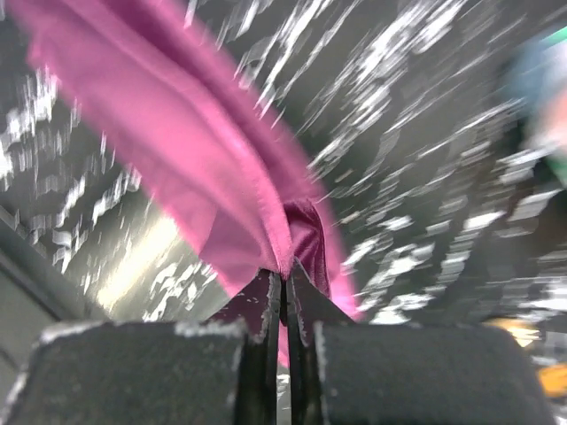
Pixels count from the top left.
Prompt: Between point x=270, y=286 and the bunched napkin located at x=177, y=150, how much farther out is the latter?
(A) 19 cm
(B) 29 cm
Response: (B)

Prompt: Give the depth of point x=61, y=400 relative to the camera. I need it in centimeters. No need to be exact.
Response: 3 cm.

Prompt: What's the depth to point x=506, y=149?
(A) 20 cm
(B) 90 cm
(C) 43 cm
(D) 10 cm
Response: (C)

Prompt: Estimate depth: point x=51, y=207.
(A) 40 cm
(B) 59 cm
(C) 18 cm
(D) 27 cm
Response: (A)

